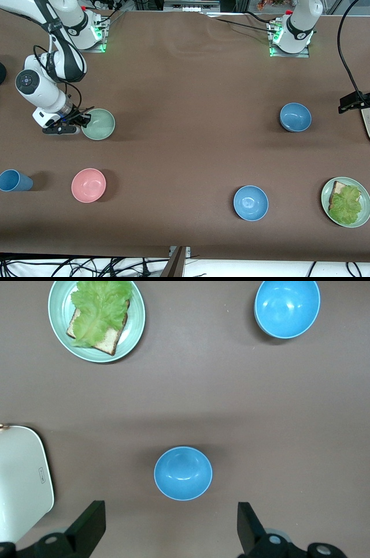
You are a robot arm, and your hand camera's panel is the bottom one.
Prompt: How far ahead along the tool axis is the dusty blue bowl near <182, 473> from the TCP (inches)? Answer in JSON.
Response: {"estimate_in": 15.3}

